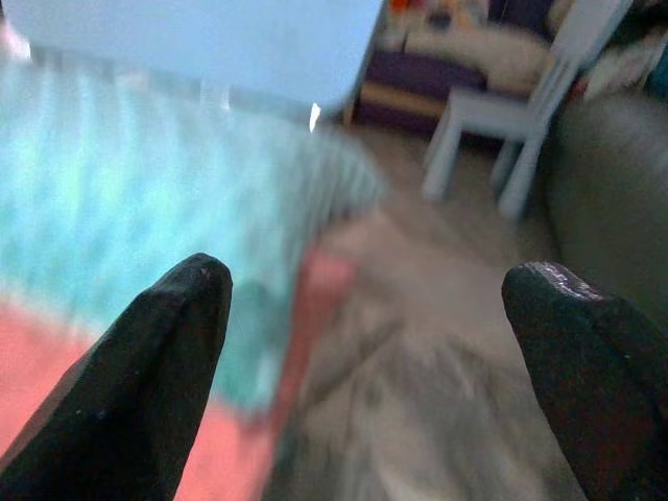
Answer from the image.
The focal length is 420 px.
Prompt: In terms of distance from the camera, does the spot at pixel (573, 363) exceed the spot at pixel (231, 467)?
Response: no

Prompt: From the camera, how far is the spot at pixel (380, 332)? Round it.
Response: 85 cm

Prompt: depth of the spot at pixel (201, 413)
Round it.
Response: 9 cm

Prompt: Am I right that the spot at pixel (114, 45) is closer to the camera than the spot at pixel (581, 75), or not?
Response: yes

